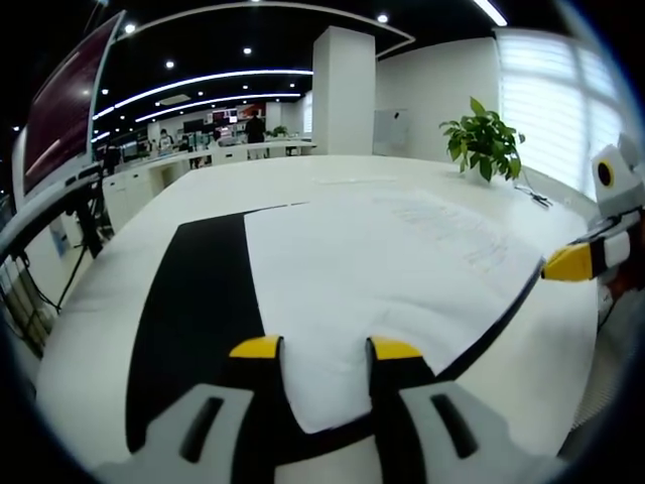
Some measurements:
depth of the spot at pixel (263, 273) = 18 cm
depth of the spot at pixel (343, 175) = 56 cm
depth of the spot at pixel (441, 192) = 47 cm
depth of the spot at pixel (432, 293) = 15 cm
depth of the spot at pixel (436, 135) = 240 cm
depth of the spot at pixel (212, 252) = 21 cm
